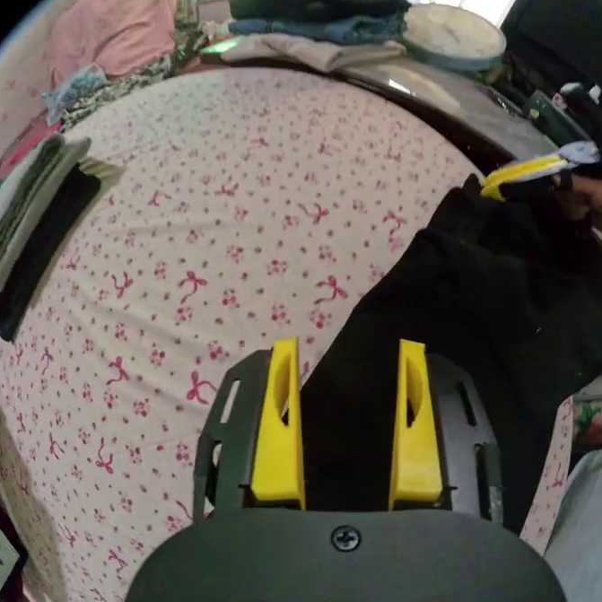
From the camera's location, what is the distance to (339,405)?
0.177 meters

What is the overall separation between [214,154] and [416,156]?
305mm

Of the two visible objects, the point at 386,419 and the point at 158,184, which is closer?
the point at 386,419

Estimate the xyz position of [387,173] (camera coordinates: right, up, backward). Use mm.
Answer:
(113, 185, -326)

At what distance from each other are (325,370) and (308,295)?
0.286 feet

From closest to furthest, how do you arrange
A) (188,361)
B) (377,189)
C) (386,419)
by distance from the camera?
(386,419) < (188,361) < (377,189)

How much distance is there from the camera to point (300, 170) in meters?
0.325

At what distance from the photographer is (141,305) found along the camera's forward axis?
0.257 m

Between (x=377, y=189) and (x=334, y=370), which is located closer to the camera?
(x=334, y=370)

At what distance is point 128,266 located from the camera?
0.278 m

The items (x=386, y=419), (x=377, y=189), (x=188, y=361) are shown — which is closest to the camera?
(x=386, y=419)

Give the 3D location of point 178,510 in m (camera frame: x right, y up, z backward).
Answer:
(-0.133, -0.191, -0.178)

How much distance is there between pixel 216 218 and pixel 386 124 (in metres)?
0.333

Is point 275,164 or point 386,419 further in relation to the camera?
point 275,164

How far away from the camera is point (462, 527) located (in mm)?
32

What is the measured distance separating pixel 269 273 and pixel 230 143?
0.248 metres

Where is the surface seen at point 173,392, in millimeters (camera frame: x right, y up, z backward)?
(-127, -82, -222)

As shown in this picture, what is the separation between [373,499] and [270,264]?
0.241 meters

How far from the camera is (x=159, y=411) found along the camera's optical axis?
216 mm

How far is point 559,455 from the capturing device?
0.554 ft

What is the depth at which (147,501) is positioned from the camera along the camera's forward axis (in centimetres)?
18.1

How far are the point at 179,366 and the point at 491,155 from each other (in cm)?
62.5

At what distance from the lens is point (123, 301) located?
26.0 cm
